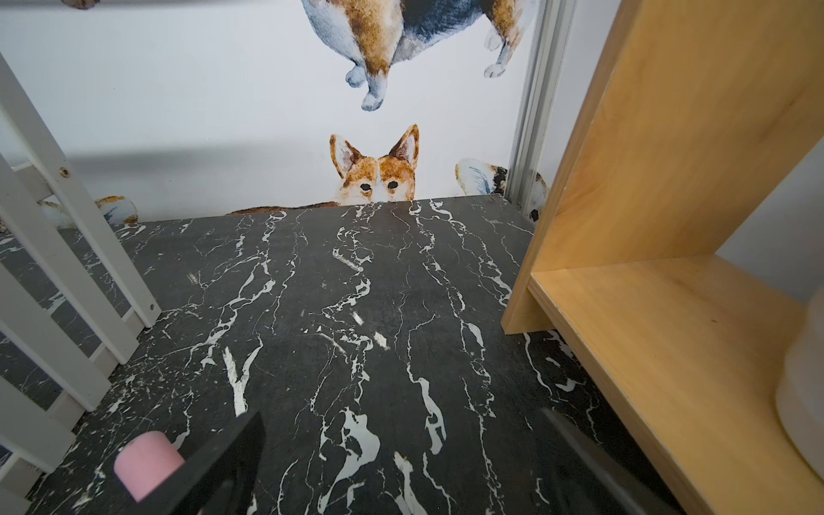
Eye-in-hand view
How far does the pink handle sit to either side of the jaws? 15.1 centimeters left
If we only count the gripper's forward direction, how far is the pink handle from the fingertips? 3.8 centimeters
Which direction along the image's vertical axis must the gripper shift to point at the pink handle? Down
